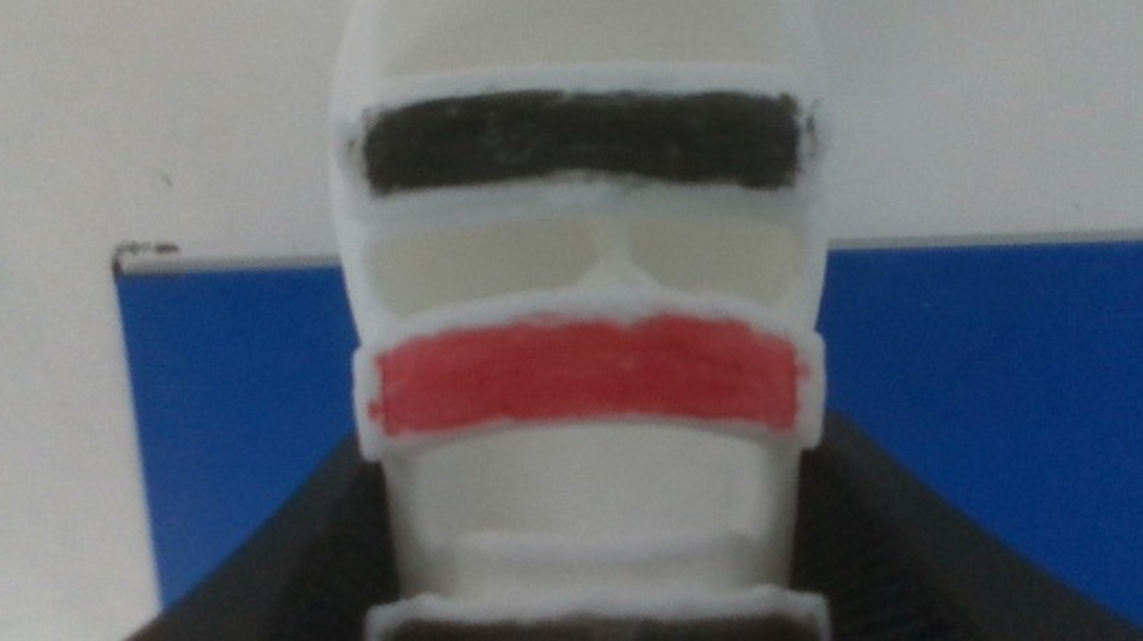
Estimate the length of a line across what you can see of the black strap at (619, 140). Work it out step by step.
Physical size ~ 3.7 cm
Opposite edges: (362, 146), (800, 136)
Size in the image = sqrt((800 - 362)**2 + (146 - 136)**2) = 438 px
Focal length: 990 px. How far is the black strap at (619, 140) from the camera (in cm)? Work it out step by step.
Distance = focal length * physical size / size in the image = 990 * 3.7 / 438 = 8.4 cm
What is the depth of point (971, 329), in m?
0.160
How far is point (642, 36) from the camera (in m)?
0.086
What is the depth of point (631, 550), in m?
0.082
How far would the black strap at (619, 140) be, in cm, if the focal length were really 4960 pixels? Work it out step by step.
Distance = focal length * physical size / size in the image = 4960 * 3.7 / 438 = 41.9 cm
